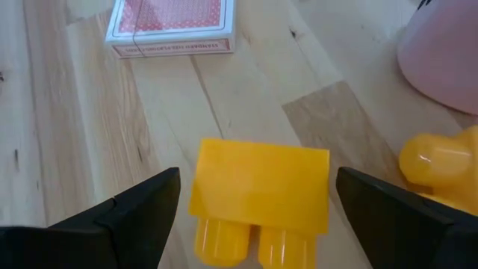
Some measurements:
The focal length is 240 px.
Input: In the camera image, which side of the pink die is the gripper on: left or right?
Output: left
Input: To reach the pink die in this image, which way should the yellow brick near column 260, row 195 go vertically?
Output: up
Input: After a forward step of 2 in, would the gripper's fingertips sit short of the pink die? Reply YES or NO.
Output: NO
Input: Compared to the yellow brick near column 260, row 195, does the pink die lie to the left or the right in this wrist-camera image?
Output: right
